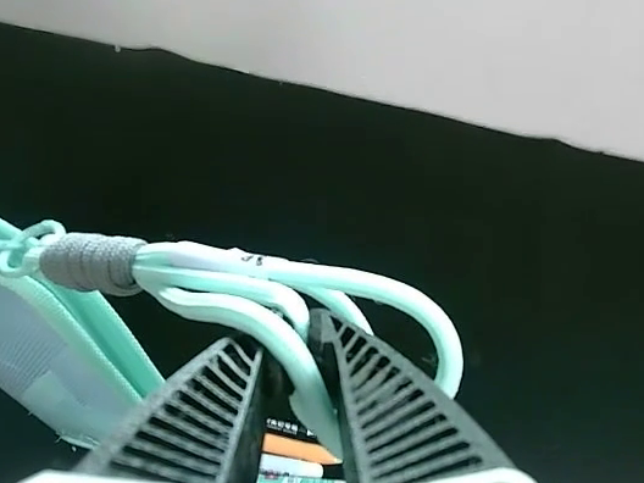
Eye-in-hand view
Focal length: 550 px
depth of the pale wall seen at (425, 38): 0.537 metres
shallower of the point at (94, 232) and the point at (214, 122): the point at (94, 232)
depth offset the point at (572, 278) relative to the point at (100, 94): -0.114 metres
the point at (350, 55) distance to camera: 0.566 metres
